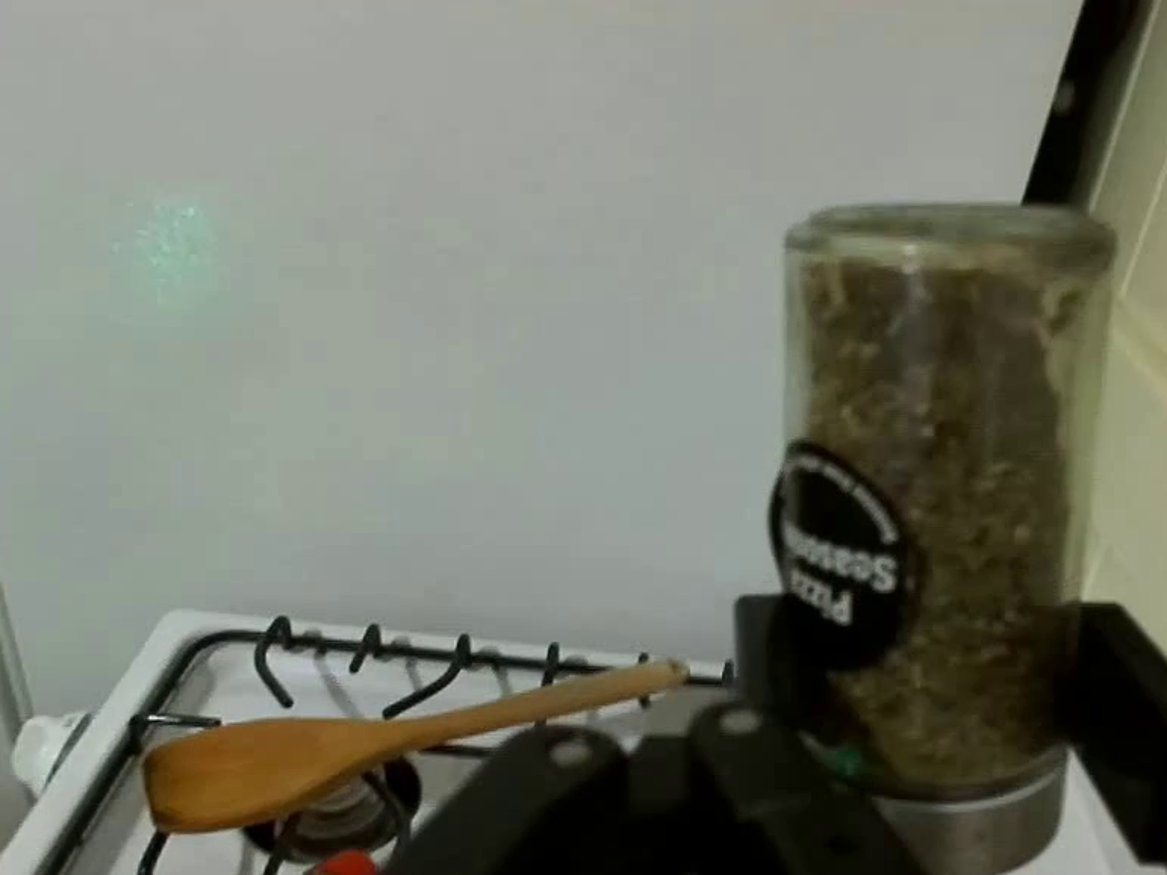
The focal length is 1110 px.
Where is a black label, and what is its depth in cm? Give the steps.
Position in the image: (839, 539)
Opposite edges: (812, 444), (872, 661)
Apparent size = √((872 − 812)² + (661 − 444)²) = 225 px
Physical size ≈ 2.9 cm
Depth = focal length × physical size ÷ apparent size = 1110 × 2.9 ÷ 225 = 14.3 cm
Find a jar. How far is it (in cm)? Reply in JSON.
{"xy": [946, 292], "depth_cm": 12.5}
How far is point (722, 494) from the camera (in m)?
0.746
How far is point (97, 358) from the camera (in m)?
0.680
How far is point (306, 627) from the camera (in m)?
0.737
